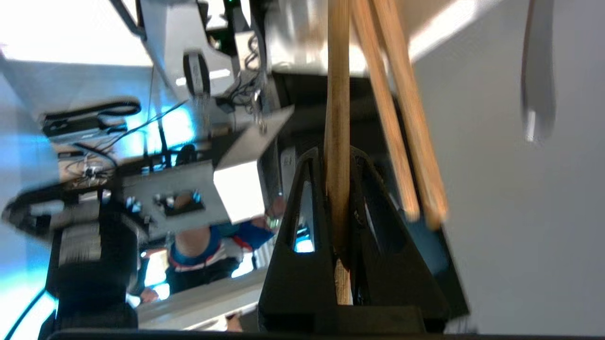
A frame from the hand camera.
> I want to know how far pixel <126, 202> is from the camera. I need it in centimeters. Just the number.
36
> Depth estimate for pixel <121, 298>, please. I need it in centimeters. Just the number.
33
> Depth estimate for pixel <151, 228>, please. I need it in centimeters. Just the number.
39
